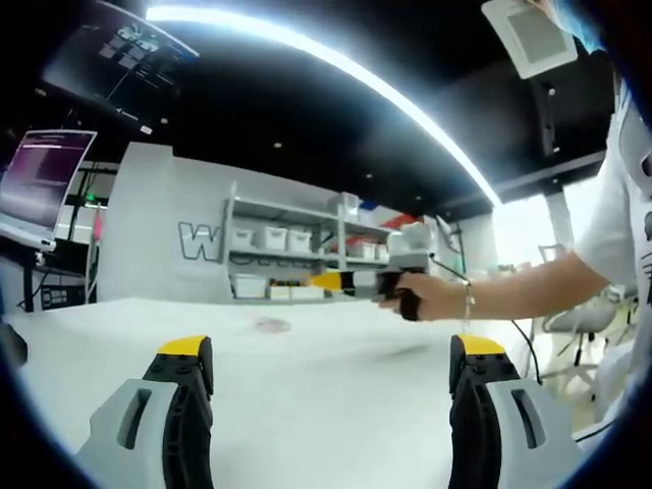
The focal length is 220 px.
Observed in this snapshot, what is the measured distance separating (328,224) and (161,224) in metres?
2.41

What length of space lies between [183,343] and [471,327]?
0.51m

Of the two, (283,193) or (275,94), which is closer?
(275,94)

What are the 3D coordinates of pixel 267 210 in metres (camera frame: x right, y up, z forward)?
(-0.773, 0.430, 2.618)

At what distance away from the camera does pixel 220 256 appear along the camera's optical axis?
2542 millimetres

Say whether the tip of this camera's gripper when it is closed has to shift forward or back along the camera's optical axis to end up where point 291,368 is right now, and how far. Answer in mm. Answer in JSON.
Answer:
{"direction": "forward", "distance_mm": 113}

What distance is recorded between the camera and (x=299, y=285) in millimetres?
2908

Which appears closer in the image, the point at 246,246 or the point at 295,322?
the point at 295,322

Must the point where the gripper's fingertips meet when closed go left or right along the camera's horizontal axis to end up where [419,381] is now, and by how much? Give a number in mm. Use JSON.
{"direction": "right", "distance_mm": 97}

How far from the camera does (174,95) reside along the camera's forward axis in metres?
1.48

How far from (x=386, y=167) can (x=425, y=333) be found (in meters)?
3.26

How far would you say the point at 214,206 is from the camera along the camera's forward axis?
2.59 metres

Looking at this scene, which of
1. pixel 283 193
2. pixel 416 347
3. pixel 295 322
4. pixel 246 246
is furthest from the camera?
pixel 283 193

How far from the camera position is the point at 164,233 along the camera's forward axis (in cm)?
210.8

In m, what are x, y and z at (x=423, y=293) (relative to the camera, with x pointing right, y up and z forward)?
(0.132, -0.069, 0.277)

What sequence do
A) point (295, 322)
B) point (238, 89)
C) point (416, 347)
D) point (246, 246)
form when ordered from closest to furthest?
1. point (416, 347)
2. point (295, 322)
3. point (238, 89)
4. point (246, 246)

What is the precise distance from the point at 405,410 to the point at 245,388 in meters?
0.15

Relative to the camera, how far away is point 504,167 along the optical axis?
9.462 ft

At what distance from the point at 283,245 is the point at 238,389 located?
92.90 inches

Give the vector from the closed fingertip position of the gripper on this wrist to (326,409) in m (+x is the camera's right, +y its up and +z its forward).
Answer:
(0.001, -0.085, 0.016)

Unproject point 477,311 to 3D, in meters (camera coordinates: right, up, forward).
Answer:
(0.202, -0.091, 0.233)

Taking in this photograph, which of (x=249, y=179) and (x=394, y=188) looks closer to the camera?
(x=249, y=179)

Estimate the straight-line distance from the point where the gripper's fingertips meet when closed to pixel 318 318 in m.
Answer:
0.63

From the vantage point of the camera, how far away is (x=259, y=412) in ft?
0.41

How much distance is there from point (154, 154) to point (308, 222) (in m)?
2.54

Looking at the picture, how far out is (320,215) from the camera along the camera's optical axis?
2.92 metres

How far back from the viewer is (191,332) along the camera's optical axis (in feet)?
1.15
